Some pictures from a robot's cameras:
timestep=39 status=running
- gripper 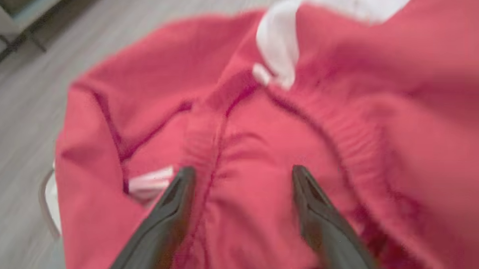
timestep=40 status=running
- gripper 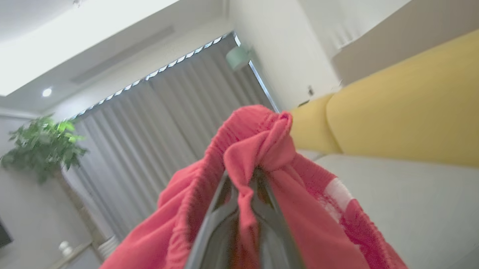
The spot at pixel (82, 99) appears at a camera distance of 3.5 meters.
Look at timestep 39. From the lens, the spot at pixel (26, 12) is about 1.4 meters away.
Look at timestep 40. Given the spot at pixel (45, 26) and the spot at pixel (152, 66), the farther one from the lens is the spot at pixel (152, 66).
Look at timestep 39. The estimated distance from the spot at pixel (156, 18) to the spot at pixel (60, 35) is 0.7 meters.
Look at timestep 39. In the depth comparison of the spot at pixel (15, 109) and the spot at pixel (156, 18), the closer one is the spot at pixel (15, 109).
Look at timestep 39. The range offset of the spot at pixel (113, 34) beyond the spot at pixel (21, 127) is 0.4 meters.
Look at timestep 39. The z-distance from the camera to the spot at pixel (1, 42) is 1.4 meters.
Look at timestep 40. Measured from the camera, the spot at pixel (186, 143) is 3.6 meters away.
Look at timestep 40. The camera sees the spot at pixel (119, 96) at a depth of 3.5 meters.
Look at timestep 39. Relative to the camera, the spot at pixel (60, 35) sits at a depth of 1.6 meters.
